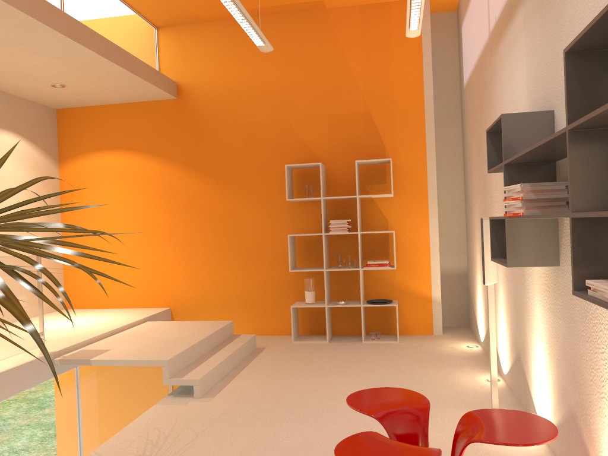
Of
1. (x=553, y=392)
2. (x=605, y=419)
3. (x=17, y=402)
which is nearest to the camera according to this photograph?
(x=605, y=419)

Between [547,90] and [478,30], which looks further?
[478,30]

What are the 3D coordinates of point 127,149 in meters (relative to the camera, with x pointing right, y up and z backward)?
(-2.22, 0.99, -6.65)

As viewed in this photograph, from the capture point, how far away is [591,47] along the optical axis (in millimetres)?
1631

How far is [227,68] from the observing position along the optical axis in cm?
641

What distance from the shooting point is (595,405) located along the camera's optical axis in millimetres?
2243

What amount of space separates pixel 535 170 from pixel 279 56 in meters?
4.29

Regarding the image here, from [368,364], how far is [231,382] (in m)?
1.28

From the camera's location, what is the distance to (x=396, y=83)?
6060 mm

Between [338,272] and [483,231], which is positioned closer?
[483,231]

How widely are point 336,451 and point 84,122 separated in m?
6.01

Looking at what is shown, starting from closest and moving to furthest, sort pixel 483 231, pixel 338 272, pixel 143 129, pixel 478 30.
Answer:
pixel 483 231
pixel 478 30
pixel 338 272
pixel 143 129

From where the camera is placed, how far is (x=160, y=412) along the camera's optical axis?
381 cm

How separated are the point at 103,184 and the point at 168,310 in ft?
5.94

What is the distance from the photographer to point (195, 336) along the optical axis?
5011 mm

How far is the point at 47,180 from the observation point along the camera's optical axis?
659 cm

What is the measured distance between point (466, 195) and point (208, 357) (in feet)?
11.2

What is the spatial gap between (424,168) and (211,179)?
256 cm

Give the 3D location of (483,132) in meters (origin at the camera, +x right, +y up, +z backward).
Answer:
(1.63, 0.87, -4.81)

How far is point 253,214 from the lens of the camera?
6378 mm

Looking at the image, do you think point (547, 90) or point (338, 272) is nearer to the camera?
point (547, 90)

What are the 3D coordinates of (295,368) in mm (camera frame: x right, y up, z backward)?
(-74, -1294, -4853)

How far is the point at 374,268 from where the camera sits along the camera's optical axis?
573 cm
